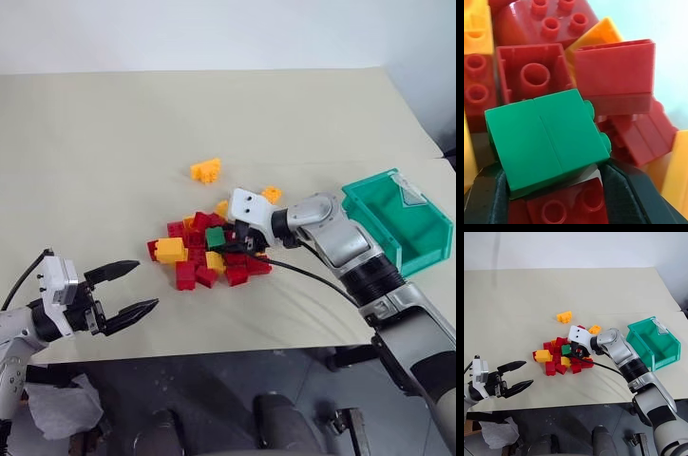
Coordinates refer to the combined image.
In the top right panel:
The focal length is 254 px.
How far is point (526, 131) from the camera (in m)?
0.087
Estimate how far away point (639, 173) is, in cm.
8.0
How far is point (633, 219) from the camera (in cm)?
6.7
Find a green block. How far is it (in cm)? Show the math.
Position in the image: (545, 140)
Endpoints: (498, 155), (593, 120)
Size in pixels = sqrt((593 - 498)^2 + (155 - 120)^2) = 101 px
Actual size ≈ 3.6 cm
Depth = focal length * actual size / size in pixels = 254 * 3.6 / 101 = 9.1 cm
